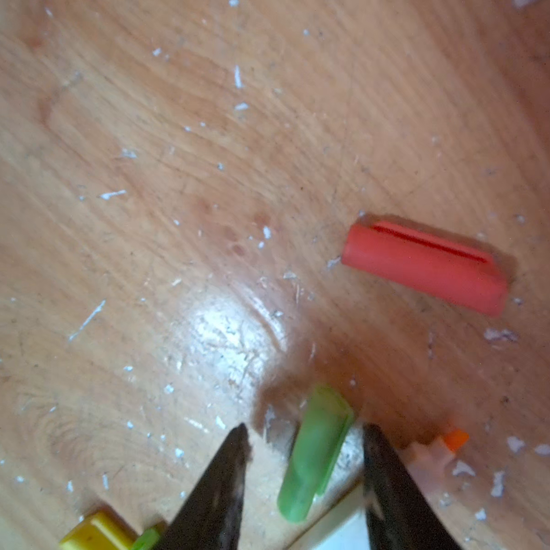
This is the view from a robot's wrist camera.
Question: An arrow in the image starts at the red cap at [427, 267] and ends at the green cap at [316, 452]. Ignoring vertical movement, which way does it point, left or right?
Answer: left

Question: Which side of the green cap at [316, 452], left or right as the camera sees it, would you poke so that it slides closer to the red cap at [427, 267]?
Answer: left

